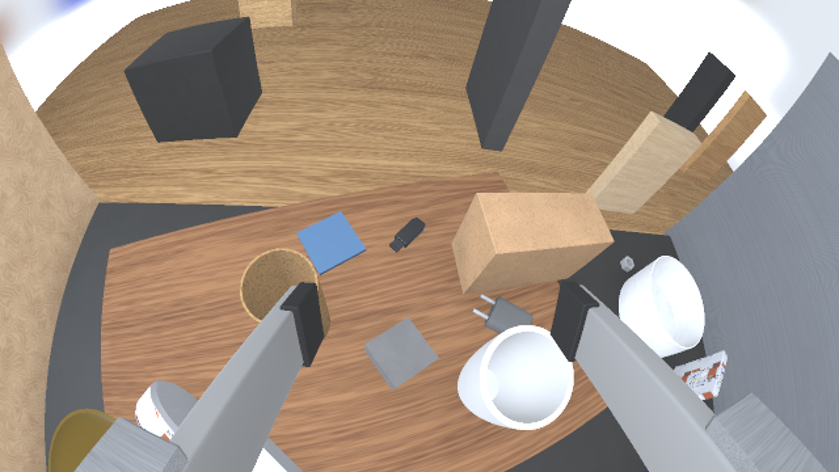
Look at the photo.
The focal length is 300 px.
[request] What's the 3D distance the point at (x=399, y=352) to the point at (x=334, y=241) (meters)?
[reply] approx. 0.145 metres
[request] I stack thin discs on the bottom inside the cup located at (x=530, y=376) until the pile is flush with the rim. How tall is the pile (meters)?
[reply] approx. 0.100 metres
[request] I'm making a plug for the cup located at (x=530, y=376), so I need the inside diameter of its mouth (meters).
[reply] approx. 0.066 metres
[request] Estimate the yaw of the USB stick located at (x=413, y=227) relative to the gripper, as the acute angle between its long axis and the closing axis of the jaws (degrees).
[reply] approx. 51 degrees
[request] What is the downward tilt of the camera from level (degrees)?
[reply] approx. 58 degrees
